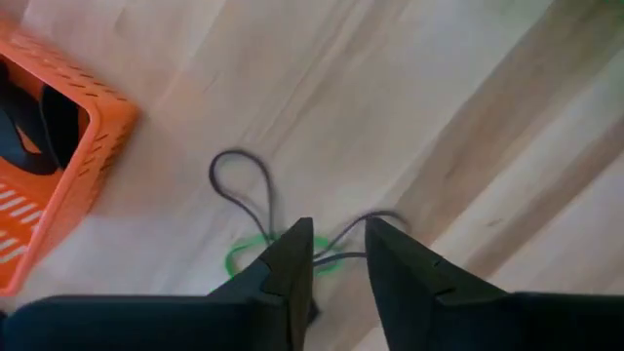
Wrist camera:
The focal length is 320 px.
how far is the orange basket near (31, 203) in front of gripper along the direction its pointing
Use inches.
About 3.1 inches
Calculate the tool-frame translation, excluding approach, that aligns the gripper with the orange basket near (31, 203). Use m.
0.184 meters left / 0.025 meters down
